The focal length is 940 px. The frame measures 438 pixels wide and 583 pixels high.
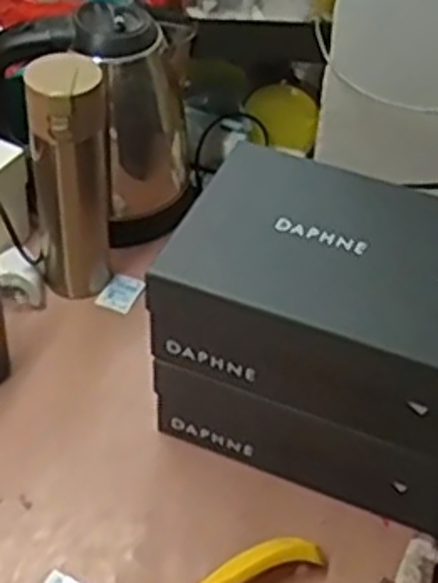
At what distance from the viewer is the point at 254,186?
29.23 inches

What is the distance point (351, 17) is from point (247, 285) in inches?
12.14

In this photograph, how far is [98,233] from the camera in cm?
89.4

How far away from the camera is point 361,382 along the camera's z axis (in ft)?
2.190

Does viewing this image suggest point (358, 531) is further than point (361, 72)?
No

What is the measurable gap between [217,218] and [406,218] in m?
0.147

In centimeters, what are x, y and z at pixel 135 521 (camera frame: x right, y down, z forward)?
(-6.6, 18.3, 75.6)

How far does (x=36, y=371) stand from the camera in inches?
33.95

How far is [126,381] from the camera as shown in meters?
0.858

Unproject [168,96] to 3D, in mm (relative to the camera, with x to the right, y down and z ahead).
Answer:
(-50, -194, 920)

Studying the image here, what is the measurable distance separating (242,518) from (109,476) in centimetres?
11.6

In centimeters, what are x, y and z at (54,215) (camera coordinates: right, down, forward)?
(-15.1, -7.0, 86.2)

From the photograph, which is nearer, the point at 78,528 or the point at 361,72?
the point at 78,528

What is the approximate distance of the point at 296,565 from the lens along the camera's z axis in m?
0.727

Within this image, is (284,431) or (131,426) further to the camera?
(131,426)

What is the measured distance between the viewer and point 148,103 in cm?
90.4

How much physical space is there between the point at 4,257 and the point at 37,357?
98mm

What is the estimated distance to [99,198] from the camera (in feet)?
2.840

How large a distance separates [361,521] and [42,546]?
25.2cm

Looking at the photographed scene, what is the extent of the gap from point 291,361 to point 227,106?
0.487 meters

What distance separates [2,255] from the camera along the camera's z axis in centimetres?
87.2
